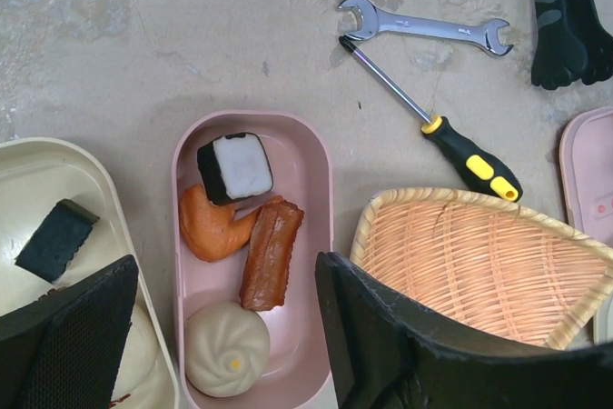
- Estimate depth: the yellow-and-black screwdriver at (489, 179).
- Looks like 0.310 m.
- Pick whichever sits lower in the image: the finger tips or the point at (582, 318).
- In the image, the point at (582, 318) appears lower than the finger tips.
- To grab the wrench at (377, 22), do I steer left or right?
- For the wrench at (377, 22), it's right.
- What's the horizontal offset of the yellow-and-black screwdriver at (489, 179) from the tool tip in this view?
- Estimate: 0.197 m to the right.
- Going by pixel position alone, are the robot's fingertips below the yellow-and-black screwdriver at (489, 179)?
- Yes.
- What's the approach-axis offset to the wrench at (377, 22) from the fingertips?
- It's 0.220 m.
